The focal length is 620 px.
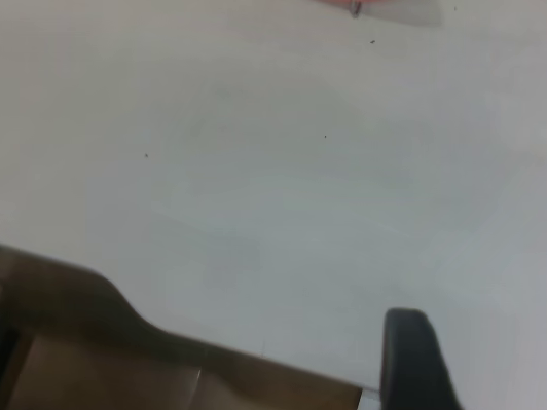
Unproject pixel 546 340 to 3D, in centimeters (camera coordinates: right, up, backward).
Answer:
(17.4, -8.7, -40.3)

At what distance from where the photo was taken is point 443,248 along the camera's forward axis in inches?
16.55

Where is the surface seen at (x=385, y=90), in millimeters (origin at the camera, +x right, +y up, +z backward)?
(81, 83, -456)

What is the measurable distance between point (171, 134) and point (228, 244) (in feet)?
0.298

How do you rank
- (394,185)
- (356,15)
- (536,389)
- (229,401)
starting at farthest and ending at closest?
(229,401) → (356,15) → (394,185) → (536,389)

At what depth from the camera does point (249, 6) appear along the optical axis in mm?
476

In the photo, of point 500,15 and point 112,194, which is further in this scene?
point 500,15

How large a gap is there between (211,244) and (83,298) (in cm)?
98.4

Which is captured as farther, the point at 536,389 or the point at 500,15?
the point at 500,15

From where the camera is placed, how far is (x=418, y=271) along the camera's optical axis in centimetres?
41.5

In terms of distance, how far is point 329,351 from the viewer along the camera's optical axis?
0.399 m

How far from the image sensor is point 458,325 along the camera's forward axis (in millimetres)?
405

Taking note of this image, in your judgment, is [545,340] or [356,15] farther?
[356,15]

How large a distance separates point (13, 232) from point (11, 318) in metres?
0.989

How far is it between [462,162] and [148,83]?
23.1cm

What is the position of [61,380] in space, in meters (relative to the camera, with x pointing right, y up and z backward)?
(-0.426, -0.354, -1.274)

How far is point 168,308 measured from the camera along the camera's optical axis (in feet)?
1.332

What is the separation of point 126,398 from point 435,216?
100.2cm

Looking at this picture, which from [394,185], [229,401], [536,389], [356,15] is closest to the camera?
[536,389]

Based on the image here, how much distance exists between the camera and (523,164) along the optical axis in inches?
17.31

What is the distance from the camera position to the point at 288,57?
0.463m

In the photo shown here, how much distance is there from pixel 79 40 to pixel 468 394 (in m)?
0.364

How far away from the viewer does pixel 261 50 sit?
464 mm
